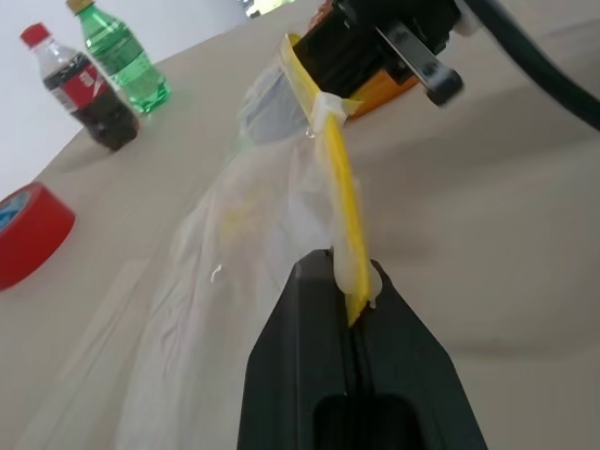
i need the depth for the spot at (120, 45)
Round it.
Estimated at 0.52 m.
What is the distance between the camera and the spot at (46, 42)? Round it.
About 0.46 m from the camera.
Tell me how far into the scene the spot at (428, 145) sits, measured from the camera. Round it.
Around 0.25 m.
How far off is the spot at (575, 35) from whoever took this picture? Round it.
0.25 m, roughly.
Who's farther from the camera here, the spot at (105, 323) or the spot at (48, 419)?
Farther: the spot at (105, 323)
